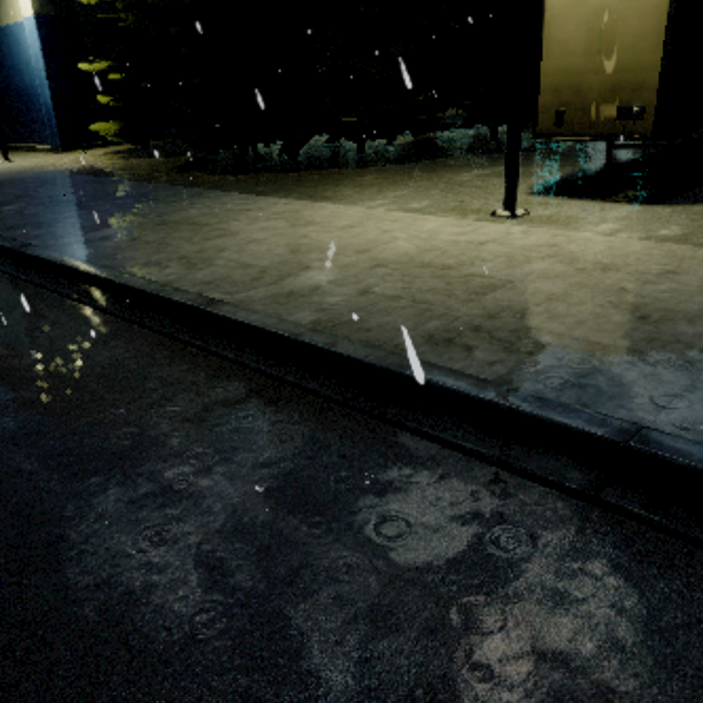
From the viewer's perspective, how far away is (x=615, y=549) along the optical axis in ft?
13.6

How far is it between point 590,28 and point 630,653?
11.3 metres

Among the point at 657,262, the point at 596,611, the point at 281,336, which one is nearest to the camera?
the point at 596,611

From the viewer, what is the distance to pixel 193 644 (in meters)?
3.52

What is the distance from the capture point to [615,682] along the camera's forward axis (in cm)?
326

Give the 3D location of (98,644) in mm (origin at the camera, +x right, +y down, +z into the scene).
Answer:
(-1379, 1597, 3529)

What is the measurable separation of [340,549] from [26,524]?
7.31 feet

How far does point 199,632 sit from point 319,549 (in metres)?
0.92

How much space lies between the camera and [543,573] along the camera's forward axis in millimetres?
3968

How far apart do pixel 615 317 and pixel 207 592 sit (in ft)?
16.2

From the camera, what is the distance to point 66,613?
375cm

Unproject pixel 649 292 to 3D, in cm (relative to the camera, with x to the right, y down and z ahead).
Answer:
(319, -62, 758)

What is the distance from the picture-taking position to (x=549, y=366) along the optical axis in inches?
234

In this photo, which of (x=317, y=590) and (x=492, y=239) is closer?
(x=317, y=590)

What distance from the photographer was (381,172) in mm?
17722

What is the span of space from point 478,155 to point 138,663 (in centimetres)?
1818

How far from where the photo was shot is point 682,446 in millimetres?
4639

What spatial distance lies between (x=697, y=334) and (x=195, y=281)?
5826 millimetres

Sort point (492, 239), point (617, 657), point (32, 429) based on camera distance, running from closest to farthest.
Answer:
point (617, 657)
point (32, 429)
point (492, 239)

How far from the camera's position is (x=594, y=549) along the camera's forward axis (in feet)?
13.6

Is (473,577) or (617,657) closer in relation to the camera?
(617,657)

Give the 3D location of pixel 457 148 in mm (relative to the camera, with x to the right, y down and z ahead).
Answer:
(3143, -6124, 21047)

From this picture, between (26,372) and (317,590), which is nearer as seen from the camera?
(317,590)
